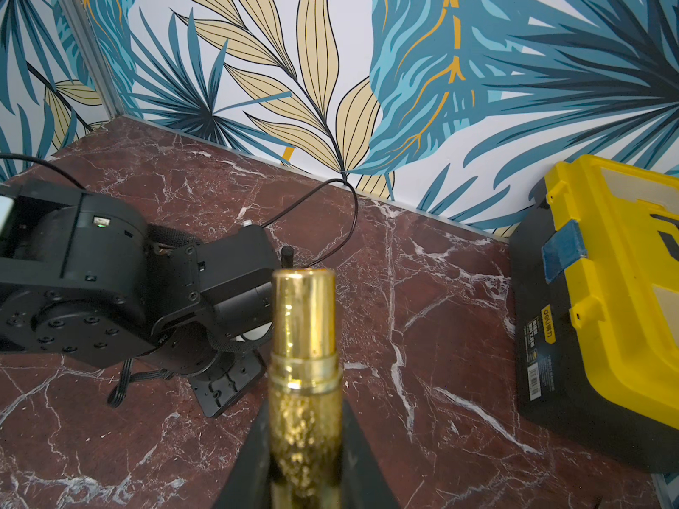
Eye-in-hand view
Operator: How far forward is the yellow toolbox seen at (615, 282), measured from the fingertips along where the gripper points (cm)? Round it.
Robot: 19 cm
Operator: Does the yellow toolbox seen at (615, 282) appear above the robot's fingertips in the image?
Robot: Yes
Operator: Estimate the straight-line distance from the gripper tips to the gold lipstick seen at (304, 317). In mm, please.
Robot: 43 mm
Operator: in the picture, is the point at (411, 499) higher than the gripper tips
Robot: No
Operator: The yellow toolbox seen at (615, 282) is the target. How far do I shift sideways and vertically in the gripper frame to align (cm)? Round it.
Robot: Right by 32 cm; down by 7 cm
